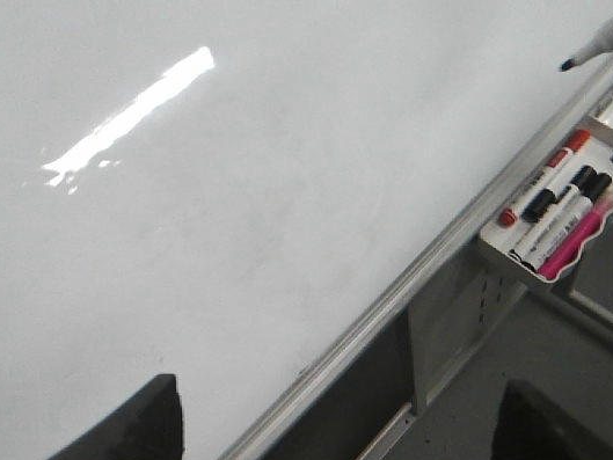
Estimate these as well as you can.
Q1. How far ahead along the tool axis is the marker at (608,43) from the TCP? Answer in centimeters.
A1. 18.2 centimeters from the fingertips.

Q2. Robot, how far up or down in your own frame do you need to shift to line up with the marker at (608,43)? Answer in centimeters.
A2. Nudge it 7.0 centimeters up.

Q3. Could you work out how far sideways the hand must move to line up with the marker at (608,43)? Answer in centimeters.
A3. Probably 12.6 centimeters right.

